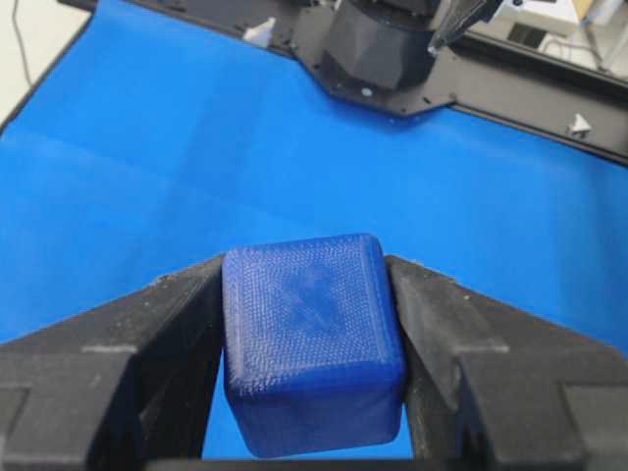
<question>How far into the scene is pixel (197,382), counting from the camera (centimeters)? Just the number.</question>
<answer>13.0</answer>
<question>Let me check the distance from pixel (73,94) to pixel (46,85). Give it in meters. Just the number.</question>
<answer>0.026</answer>
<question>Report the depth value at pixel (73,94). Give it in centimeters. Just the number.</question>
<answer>60.3</answer>
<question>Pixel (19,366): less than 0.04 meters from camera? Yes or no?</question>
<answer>no</answer>
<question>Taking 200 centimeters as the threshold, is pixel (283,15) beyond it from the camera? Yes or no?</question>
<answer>no</answer>
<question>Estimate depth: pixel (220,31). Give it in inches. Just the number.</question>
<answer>28.5</answer>
